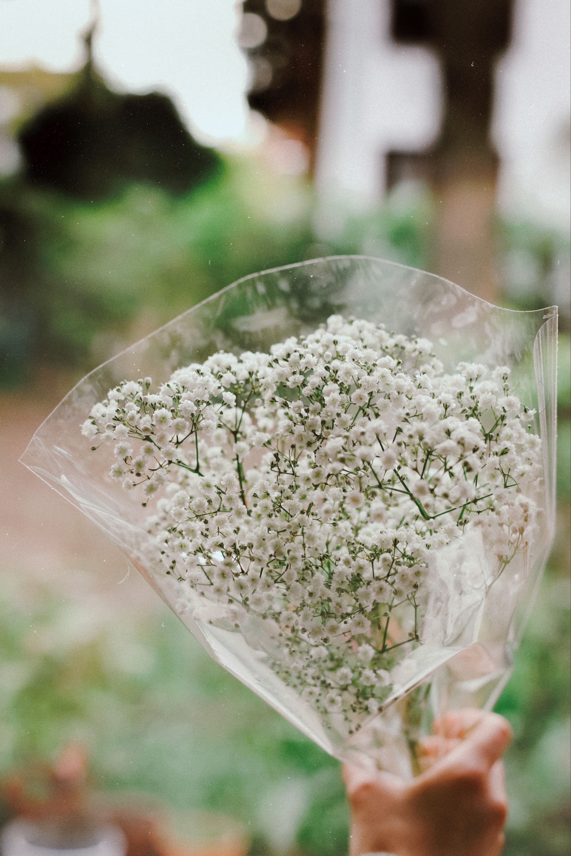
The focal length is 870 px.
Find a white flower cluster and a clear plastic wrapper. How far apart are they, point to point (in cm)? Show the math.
White flower cluster: at (325, 491), depth ≈ 53.7 cm
Clear plastic wrapper: at (368, 505), depth ≈ 56.6 cm
Gap in the image plane ≈ 3.1 cm
Depth gap = 56.6 − 53.7 = 2.9 cm
Straight-line distance = √(gap in the image plane² + depth gap²) = √(3.1² + 2.9²) = 4.2 cm
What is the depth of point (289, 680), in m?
0.571
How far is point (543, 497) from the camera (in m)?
0.576
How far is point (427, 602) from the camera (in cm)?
55.7
